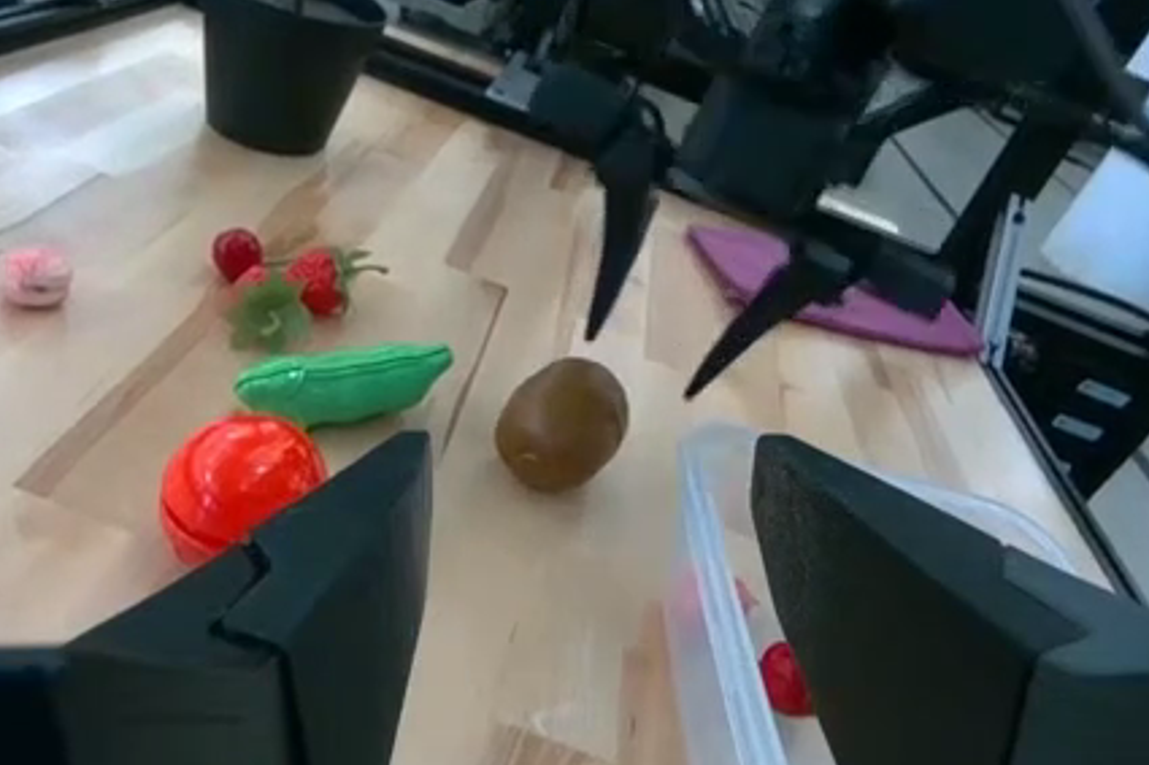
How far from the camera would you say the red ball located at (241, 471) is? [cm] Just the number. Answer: 28.1
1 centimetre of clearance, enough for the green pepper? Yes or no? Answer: no
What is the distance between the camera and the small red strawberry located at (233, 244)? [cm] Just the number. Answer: 43.0
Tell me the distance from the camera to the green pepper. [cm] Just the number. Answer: 36.4
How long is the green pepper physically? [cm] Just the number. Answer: 8.7
